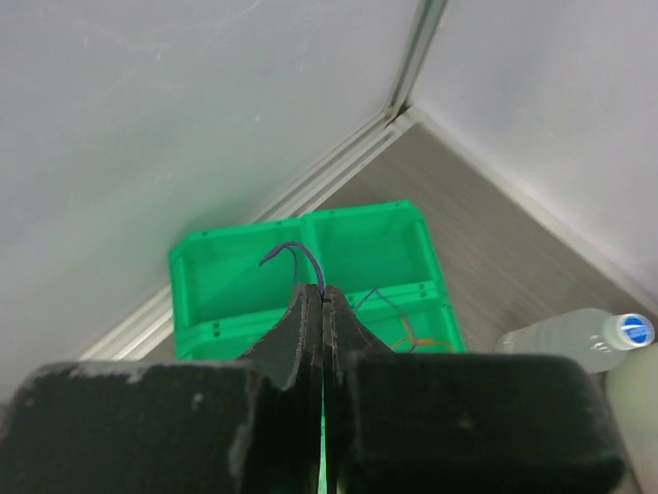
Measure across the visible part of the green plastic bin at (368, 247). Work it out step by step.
True size ≈ 33.8 cm
Edges: (173, 293), (441, 275)
Size in the image = √((441 - 173)² + (293 - 275)²) = 269 px
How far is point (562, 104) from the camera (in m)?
0.526
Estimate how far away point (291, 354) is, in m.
0.086
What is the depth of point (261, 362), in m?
0.080
